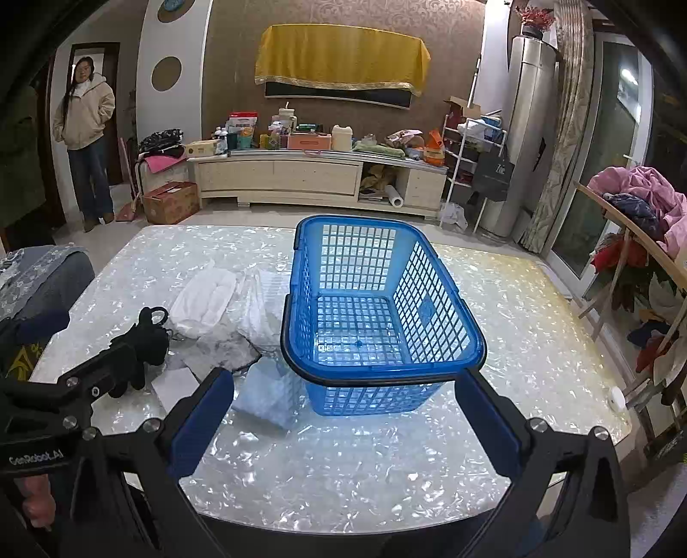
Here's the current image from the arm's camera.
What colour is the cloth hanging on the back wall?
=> The cloth on the wall is golden yellow.
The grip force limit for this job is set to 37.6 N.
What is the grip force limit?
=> The grip force limit is 37.6 N.
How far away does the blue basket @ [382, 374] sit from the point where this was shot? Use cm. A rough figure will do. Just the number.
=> 19
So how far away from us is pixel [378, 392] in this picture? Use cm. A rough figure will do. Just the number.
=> 23
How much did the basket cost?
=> Can't tell from the photo.
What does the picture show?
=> Robot grippers reach over a shiny-covered table holding an empty plastic basket and some packets, in a cluttered living room with a person standing at the back.
